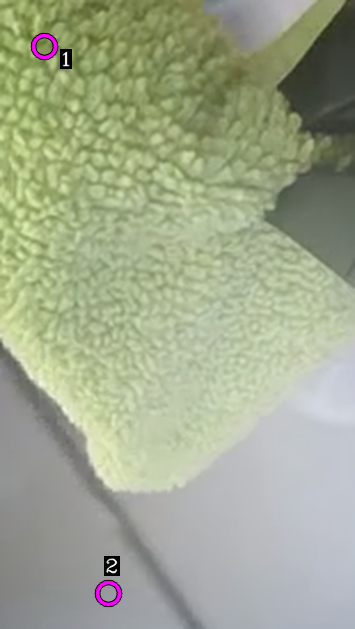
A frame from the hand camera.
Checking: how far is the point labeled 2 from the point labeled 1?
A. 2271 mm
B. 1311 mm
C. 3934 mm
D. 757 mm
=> A
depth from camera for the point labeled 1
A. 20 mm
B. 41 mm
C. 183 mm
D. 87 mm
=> D
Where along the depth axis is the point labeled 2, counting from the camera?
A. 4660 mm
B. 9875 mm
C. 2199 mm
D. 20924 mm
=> C
